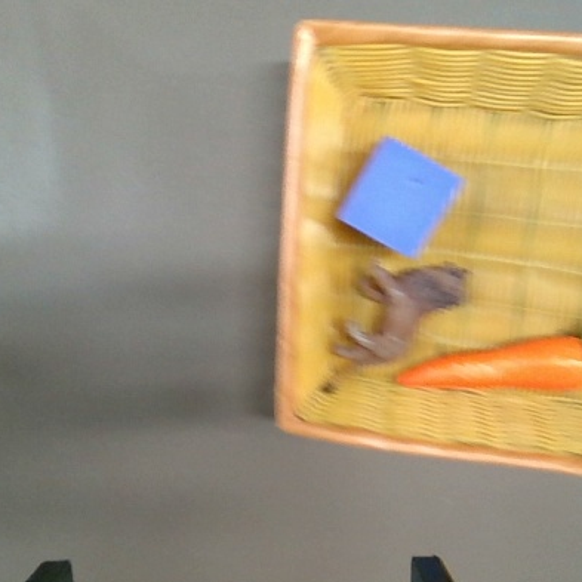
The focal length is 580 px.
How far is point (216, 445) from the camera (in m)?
0.51
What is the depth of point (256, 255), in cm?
46.4
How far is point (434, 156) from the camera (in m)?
0.43
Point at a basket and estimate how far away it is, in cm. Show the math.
Location: (567, 132)
Edges: (512, 464), (533, 32)
Apparent size = √((533 − 512)² + (464 − 32)²) = 433 px
Actual size ≈ 28.4 cm
Depth = focal length × actual size ÷ apparent size = 580 × 28.4 ÷ 433 = 38.0 cm
